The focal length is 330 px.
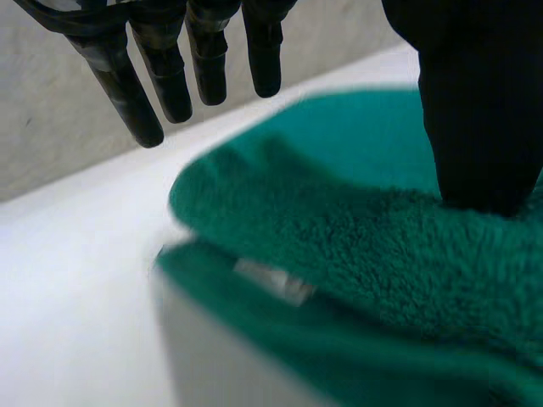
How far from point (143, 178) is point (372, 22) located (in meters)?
0.59

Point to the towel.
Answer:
(357, 254)

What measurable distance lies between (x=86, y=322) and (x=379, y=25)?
2.539ft

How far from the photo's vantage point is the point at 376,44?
735 millimetres

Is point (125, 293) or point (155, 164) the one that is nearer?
point (125, 293)

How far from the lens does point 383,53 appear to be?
72.2 centimetres

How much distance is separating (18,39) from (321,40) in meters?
0.52

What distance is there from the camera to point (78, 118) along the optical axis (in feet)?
1.77

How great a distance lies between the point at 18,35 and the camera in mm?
476

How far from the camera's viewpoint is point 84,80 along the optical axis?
52.6 cm

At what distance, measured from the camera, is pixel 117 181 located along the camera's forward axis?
466mm

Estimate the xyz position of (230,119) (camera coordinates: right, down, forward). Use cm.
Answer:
(-7.5, -15.7, 59.9)

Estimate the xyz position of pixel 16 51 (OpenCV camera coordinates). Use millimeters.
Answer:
(-372, -226, 481)

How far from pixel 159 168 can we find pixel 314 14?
1.462 feet

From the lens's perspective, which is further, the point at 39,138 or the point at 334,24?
the point at 334,24

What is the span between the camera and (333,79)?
660 millimetres

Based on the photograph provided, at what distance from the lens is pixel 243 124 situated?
1.822 feet

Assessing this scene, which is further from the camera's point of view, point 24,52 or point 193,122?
point 193,122
